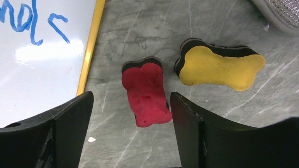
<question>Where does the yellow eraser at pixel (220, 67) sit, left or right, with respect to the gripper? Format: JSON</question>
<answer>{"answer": "right"}</answer>
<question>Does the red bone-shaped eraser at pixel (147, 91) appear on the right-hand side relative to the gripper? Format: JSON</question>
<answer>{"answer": true}</answer>
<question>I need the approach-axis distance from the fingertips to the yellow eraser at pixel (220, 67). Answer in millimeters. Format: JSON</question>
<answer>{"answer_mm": 15}</answer>
